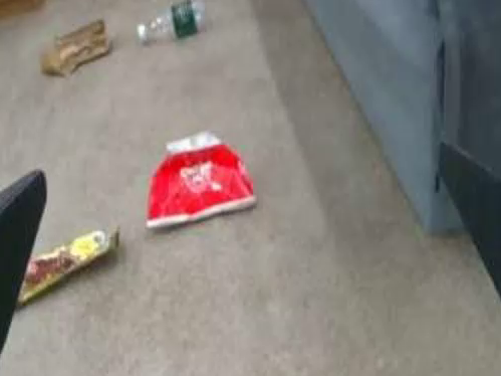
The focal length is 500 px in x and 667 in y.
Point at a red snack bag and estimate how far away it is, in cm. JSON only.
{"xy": [200, 182], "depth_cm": 76.4}
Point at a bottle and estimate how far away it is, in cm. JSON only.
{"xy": [180, 23], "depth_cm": 124.0}
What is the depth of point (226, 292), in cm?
64.9
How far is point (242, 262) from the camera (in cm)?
68.1
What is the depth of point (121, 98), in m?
1.102
